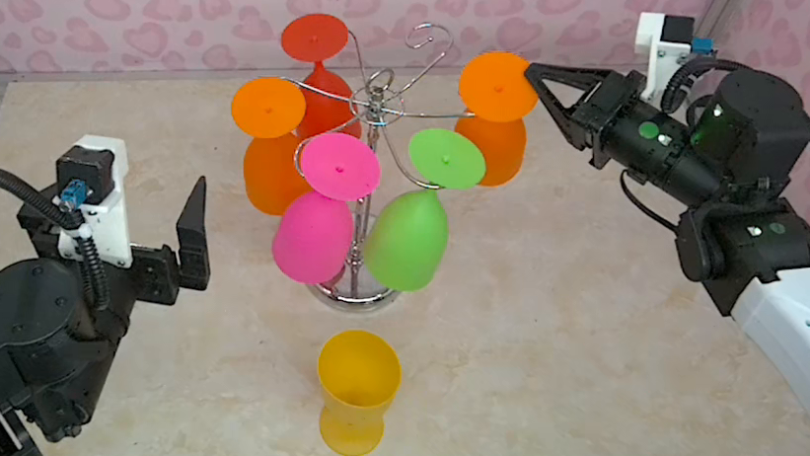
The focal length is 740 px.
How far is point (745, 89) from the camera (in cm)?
55.1
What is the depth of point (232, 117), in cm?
73.9
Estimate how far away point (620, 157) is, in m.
0.644
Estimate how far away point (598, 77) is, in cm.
66.2
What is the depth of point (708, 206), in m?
0.573
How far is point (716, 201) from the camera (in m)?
0.566
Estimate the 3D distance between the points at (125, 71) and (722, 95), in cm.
94.0
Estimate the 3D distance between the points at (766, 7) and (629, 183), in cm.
63.7
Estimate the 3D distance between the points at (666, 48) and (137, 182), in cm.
72.9
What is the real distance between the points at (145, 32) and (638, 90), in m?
0.795
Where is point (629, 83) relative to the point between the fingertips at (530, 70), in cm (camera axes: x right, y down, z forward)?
5.6, 1.9, -8.9
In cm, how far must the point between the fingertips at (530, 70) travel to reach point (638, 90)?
10.9
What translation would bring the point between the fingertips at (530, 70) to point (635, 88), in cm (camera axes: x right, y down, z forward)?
5.9, 2.3, -9.2
